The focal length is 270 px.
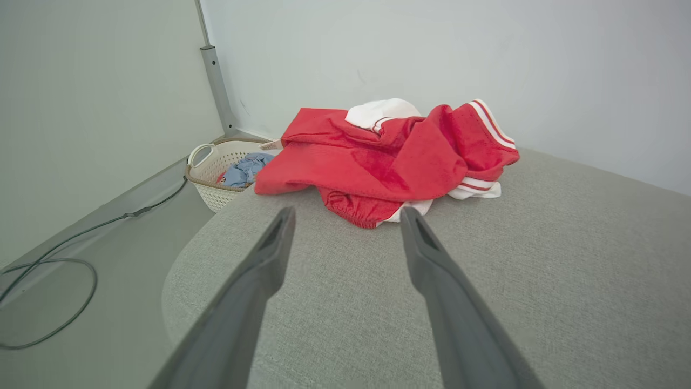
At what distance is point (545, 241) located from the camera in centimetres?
27.5

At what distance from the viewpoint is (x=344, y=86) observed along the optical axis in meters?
0.716

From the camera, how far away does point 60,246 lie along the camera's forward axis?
0.669 m

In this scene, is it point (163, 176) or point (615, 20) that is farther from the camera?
point (163, 176)

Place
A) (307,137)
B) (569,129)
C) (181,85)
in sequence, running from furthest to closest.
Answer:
1. (181,85)
2. (569,129)
3. (307,137)

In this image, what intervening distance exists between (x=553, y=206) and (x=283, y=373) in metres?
0.350

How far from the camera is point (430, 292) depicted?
78mm

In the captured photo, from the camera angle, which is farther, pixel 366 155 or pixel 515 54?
pixel 515 54

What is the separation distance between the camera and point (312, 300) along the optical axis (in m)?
0.246

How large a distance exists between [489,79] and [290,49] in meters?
0.513

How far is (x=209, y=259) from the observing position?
293mm

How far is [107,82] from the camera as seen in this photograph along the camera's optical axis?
2.008ft

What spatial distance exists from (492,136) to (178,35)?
0.833 meters

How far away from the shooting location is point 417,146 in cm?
28.4

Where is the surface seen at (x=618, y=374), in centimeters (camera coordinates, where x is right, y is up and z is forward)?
(22.0, -15.0, 18.9)

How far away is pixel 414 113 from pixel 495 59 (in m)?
0.336

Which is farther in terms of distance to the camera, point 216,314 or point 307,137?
point 307,137

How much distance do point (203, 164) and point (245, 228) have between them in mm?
549

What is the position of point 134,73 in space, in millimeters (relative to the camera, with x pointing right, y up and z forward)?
(-536, 292, 656)

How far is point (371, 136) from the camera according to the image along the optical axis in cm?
29.3

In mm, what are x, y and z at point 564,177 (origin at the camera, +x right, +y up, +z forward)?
(323, 13, 370)

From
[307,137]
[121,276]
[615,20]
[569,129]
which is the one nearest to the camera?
[307,137]

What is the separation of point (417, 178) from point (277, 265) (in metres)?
0.224
